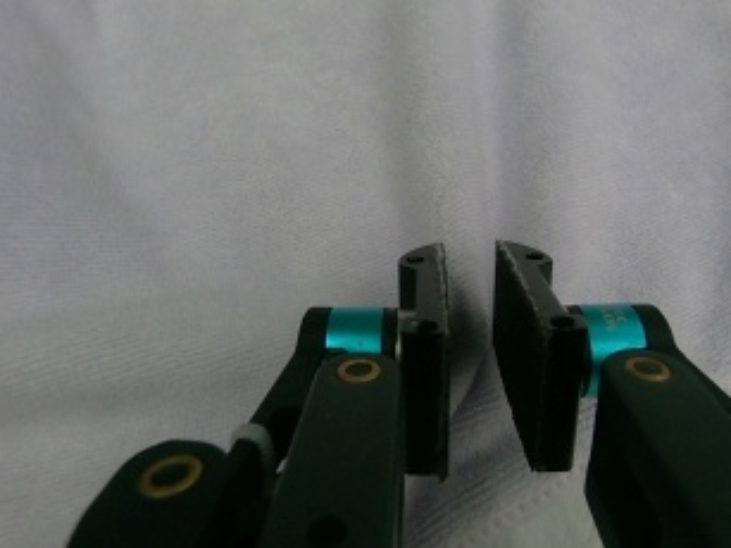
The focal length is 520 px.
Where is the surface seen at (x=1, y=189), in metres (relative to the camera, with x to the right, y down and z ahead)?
(-0.096, -0.023, 0.146)

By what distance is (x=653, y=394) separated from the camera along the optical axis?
61 millimetres

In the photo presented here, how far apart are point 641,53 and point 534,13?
0.115 ft

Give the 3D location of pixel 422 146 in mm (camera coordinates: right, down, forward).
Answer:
(16, -35, 142)

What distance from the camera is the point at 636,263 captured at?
12.4 centimetres

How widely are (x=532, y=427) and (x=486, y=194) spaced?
0.07 m

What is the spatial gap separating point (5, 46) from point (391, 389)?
0.17 m

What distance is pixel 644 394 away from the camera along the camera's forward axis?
2.41 inches

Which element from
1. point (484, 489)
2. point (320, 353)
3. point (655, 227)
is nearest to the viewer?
point (320, 353)

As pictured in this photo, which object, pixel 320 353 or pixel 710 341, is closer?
pixel 320 353

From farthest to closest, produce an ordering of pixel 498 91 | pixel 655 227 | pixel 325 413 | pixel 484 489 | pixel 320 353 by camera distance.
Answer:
pixel 498 91, pixel 655 227, pixel 484 489, pixel 320 353, pixel 325 413

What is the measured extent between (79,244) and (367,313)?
9.1cm

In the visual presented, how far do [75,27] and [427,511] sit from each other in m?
0.17

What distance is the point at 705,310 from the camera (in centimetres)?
11.6

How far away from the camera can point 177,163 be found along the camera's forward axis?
148 mm

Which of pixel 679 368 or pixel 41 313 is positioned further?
pixel 41 313

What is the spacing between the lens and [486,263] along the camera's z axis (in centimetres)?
11.5

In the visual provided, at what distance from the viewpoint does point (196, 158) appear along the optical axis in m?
0.15

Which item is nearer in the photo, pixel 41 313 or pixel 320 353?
pixel 320 353

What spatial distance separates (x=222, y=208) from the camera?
0.466 ft

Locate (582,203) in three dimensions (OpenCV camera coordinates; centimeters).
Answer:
(5.7, -1.8, 13.0)

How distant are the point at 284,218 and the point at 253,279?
1.9 centimetres

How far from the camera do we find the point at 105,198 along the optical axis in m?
0.14
